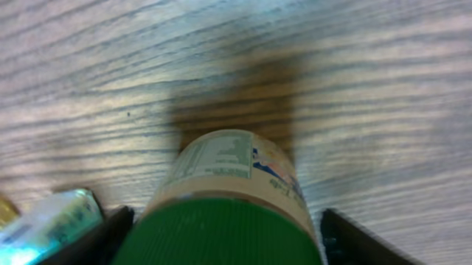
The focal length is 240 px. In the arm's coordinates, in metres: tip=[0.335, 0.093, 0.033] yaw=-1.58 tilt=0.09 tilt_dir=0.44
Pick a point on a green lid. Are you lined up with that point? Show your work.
Green lid: pixel (203, 231)
Spot straight below the gripper: (237, 169)
Gap right in the image ≈ -0.006 m
Gap up in the image ≈ 0.022 m (measured in the arm's xy plane; from this camera angle, the point appears below the landing spot)
Image right, in the arm's axes = (cos(yaw), sin(yaw)) = (cos(-1.58), sin(-1.58)) = (-0.009, -1.000)
Image up, in the arm's axes = (-sin(yaw), cos(yaw)) = (1.000, -0.009)
Move = gap right * image right + gap up * image up = -0.006 * (-0.009, -1.000) + 0.022 * (1.000, -0.009) = (0.022, 0.006) m
New position = tip + move = (0.335, 0.093) + (0.022, 0.006) = (0.357, 0.099) m
Distance to move = sqrt(0.022^2 + 0.006^2) = 0.023 m
Lined up (within 0.02 m)? 0.023 >= 0.02, so no
